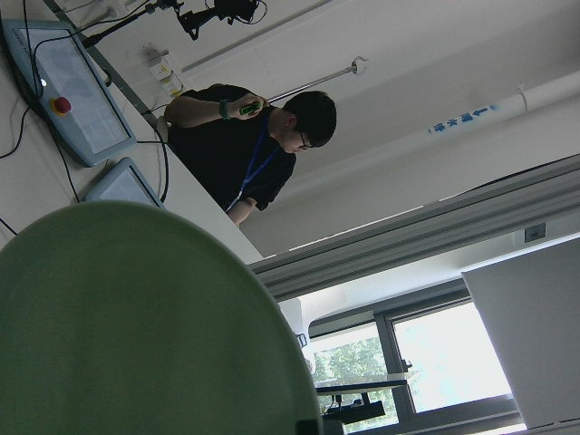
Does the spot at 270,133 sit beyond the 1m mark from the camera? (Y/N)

Y

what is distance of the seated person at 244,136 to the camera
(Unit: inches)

Looks like 62.9in.

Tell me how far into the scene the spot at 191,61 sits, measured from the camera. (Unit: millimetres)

2283mm or so.

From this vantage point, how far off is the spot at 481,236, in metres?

I'd estimate 0.466m.

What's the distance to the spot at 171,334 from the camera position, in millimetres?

It's 211mm away.

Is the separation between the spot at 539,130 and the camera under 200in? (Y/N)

Y

